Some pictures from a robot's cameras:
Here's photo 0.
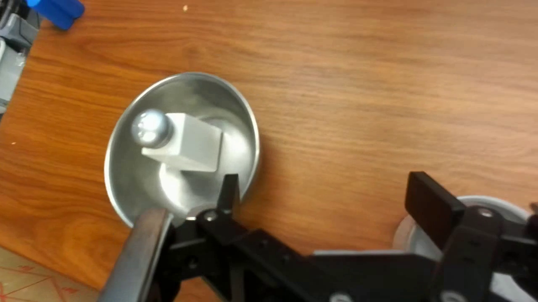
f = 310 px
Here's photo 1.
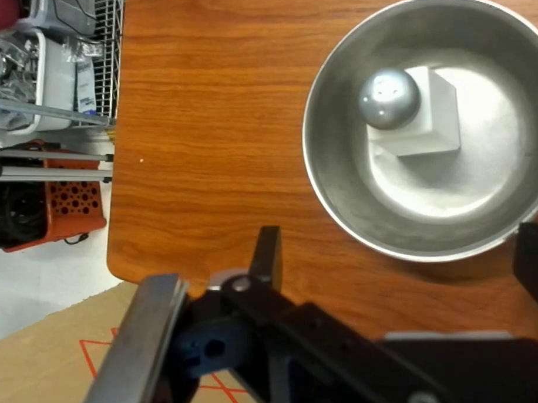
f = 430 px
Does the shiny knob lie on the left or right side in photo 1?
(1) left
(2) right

2

